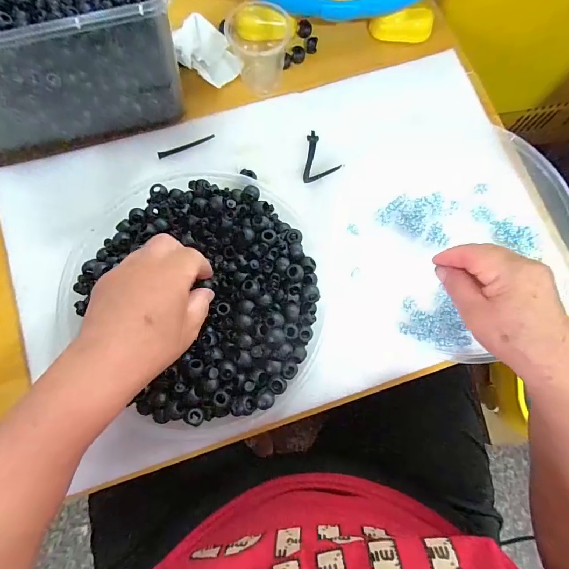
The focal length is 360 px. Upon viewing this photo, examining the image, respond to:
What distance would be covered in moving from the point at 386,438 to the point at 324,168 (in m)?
0.326

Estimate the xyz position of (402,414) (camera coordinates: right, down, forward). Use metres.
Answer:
(0.143, 0.158, 0.431)

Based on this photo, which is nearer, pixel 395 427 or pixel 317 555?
pixel 317 555

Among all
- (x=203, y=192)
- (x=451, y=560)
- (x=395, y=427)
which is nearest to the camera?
(x=451, y=560)

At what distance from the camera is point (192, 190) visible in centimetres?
33.0

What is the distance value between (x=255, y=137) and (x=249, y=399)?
0.893 ft

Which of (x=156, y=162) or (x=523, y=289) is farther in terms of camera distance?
(x=156, y=162)

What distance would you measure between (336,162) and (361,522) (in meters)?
0.329

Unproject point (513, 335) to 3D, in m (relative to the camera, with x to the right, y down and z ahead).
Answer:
(0.157, 0.035, 0.244)

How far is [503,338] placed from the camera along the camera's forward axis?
0.250 metres

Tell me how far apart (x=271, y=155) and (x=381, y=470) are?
1.262ft

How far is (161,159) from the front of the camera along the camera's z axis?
382 mm

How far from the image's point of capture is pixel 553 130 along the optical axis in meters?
1.273

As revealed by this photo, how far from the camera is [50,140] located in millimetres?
374

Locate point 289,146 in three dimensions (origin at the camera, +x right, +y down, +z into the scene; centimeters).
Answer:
(0.6, -14.9, 38.4)

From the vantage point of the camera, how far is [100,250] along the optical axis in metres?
0.326

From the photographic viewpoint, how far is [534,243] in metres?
0.365

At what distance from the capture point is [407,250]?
35.6 centimetres

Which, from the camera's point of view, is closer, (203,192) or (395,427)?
(203,192)

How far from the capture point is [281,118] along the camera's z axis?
39.2 cm

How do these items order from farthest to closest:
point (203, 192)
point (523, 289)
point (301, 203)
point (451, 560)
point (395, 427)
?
point (395, 427) → point (301, 203) → point (203, 192) → point (523, 289) → point (451, 560)

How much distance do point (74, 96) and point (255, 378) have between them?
0.341 m

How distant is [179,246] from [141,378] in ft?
0.310
